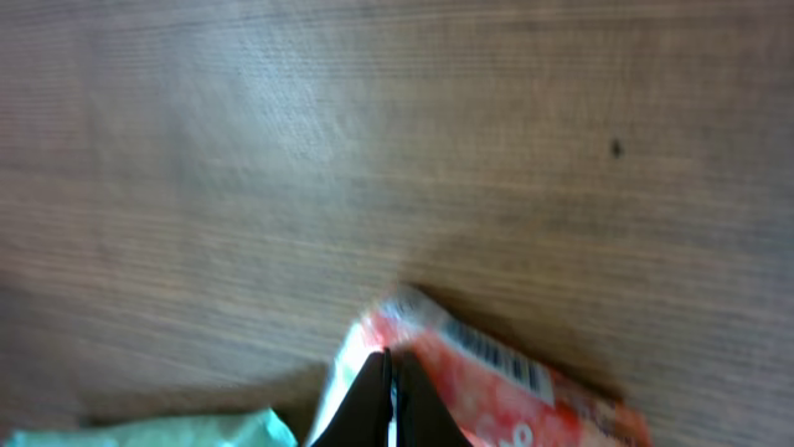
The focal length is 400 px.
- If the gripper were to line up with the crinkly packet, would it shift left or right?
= right
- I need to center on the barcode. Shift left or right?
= right
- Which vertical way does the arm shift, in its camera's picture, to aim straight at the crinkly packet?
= down
